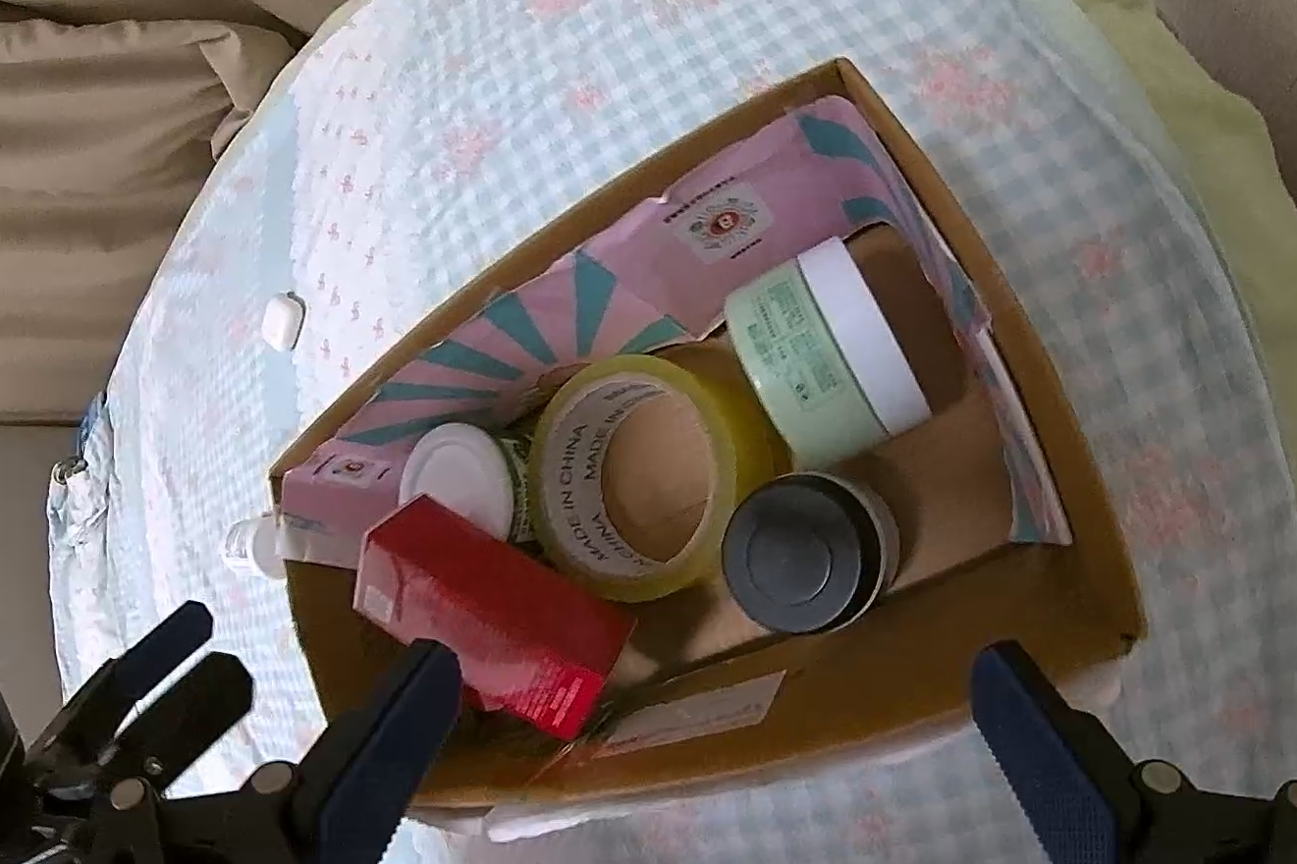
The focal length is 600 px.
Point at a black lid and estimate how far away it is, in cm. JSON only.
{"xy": [800, 547], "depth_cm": 18.1}
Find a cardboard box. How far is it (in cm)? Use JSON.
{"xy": [779, 702], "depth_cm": 16.6}
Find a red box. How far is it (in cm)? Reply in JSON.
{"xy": [539, 648], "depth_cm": 18.9}
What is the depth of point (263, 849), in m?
0.046
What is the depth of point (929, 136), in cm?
20.4
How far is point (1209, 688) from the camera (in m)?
0.157
